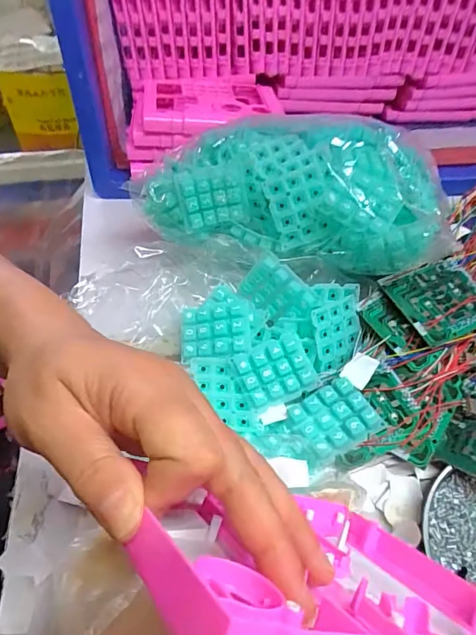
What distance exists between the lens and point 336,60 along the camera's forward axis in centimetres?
56.8

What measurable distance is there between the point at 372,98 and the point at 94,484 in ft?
2.028

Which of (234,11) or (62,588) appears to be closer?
(62,588)

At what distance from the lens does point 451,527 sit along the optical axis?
29.3cm

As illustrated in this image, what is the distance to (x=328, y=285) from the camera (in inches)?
14.99

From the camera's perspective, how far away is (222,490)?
0.168 metres

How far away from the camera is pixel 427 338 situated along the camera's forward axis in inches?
13.84

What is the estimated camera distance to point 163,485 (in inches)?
6.10

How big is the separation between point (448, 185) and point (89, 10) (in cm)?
43.1

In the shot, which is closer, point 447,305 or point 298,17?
point 447,305

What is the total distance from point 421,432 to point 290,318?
0.130 meters

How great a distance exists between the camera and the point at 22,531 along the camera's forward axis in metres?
0.298

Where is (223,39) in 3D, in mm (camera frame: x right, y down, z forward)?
(-18, -334, 545)

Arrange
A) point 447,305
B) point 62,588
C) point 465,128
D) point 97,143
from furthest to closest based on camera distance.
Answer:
point 465,128
point 97,143
point 447,305
point 62,588

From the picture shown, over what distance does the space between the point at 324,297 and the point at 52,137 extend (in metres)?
1.549

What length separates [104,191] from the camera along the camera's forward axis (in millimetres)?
532

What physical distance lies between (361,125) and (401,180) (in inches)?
3.71

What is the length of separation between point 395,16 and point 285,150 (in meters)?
0.307

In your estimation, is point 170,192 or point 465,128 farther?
point 465,128

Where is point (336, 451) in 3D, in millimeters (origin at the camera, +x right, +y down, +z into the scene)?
(69, 94, 319)

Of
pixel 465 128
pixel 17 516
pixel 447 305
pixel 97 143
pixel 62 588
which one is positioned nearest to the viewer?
pixel 62 588

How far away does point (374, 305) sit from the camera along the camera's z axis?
0.382 m

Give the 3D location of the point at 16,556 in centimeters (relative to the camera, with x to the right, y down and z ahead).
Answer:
(-14.0, 15.1, 28.6)
